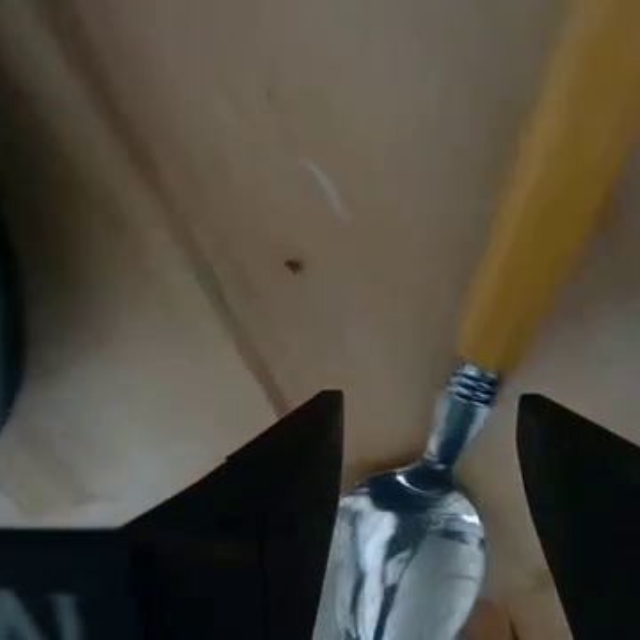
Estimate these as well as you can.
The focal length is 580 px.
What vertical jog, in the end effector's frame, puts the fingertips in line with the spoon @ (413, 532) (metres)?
0.04 metres down
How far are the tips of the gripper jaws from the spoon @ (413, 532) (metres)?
about 0.05 metres
